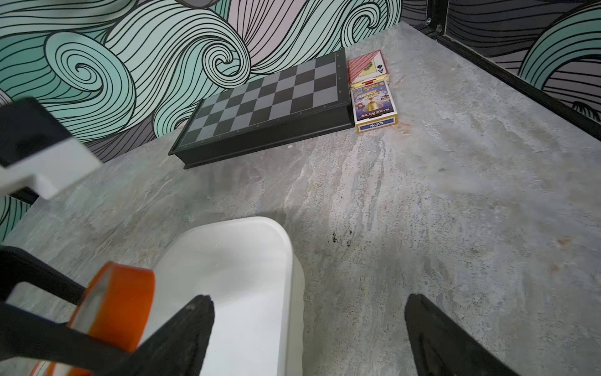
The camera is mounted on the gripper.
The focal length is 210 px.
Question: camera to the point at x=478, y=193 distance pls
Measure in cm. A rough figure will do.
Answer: ~22 cm.

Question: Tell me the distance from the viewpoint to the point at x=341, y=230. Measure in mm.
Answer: ~246 mm.

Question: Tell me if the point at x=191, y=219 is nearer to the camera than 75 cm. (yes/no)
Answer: Yes.

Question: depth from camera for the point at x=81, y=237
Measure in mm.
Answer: ~429 mm.

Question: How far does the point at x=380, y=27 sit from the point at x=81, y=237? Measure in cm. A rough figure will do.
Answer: ~78 cm.

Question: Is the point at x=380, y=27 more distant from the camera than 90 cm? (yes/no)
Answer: No.

